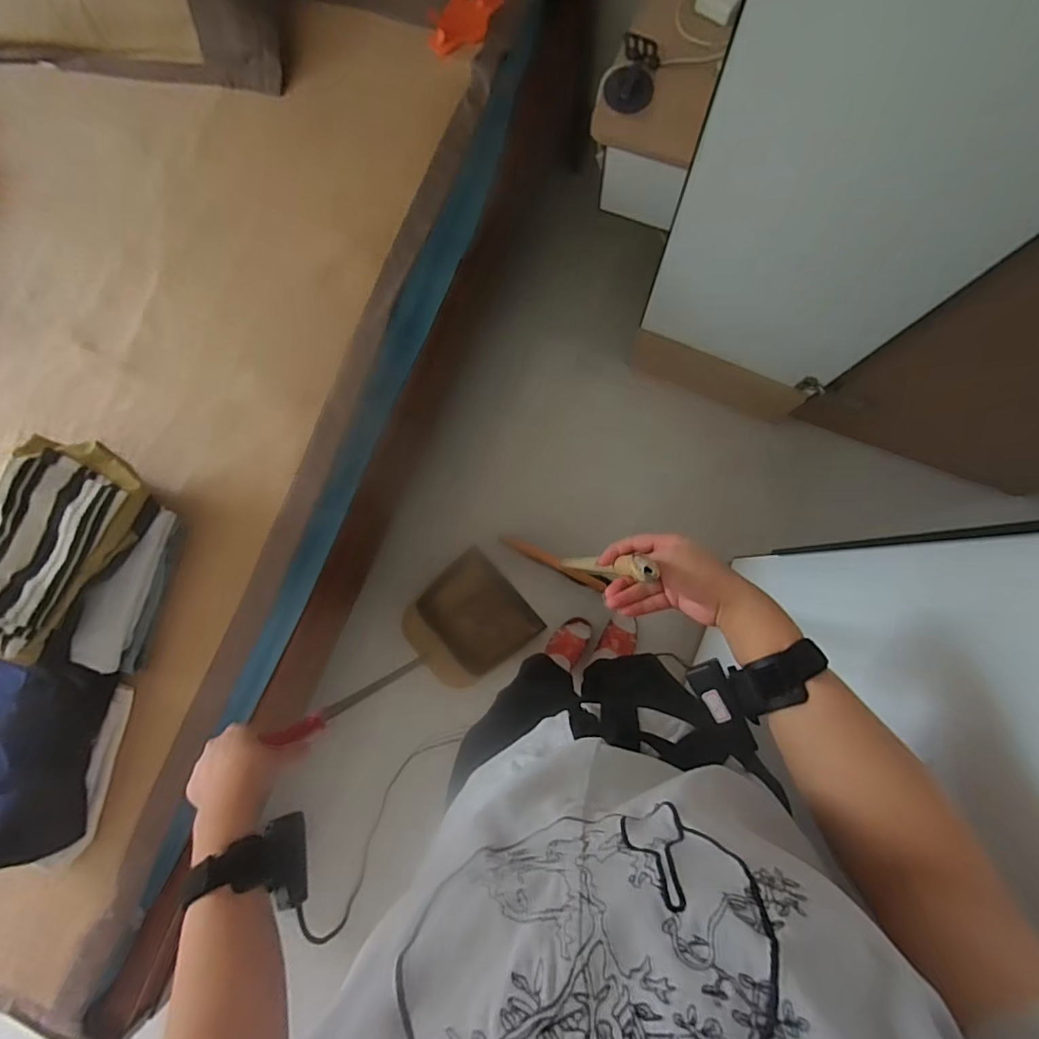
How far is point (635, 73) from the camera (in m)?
0.81
